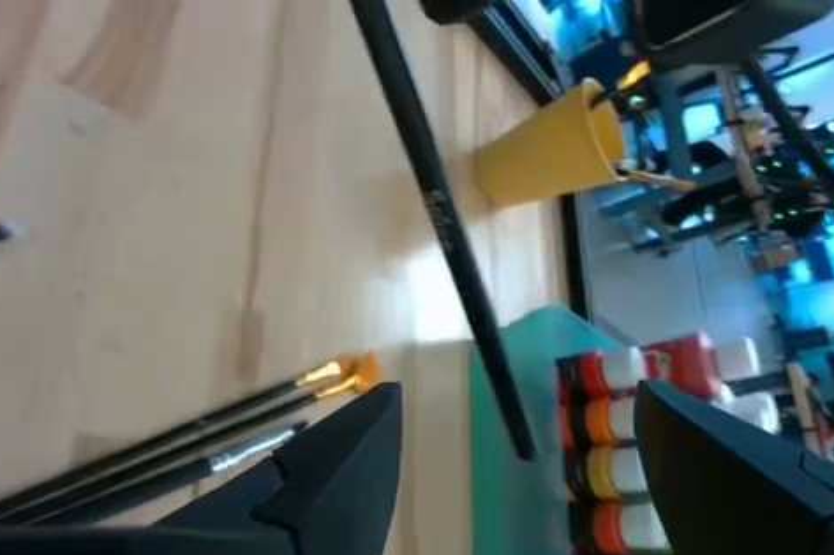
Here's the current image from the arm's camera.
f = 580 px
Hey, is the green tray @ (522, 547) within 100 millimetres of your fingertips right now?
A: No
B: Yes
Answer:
A
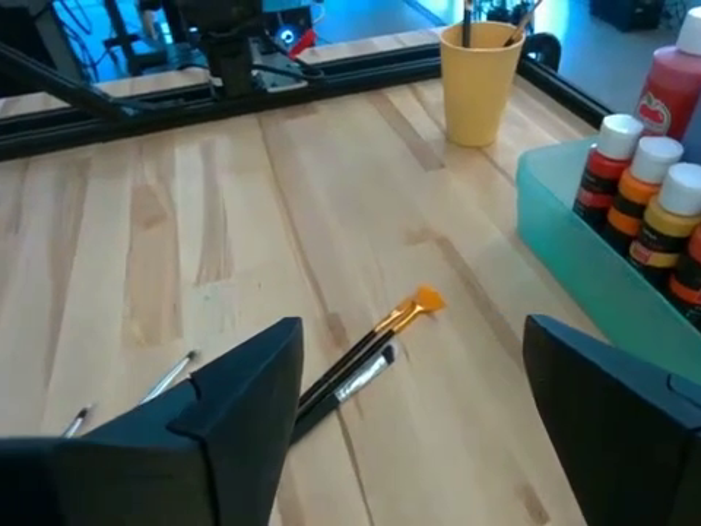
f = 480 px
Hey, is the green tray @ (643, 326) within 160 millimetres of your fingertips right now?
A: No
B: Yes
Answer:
A
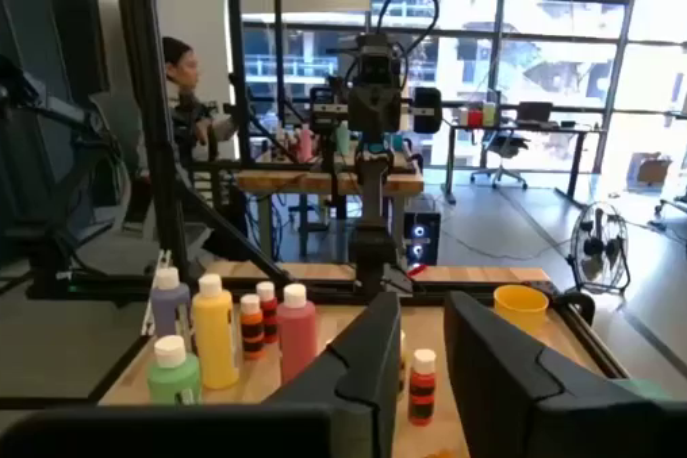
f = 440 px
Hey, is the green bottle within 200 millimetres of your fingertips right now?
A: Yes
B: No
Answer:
B
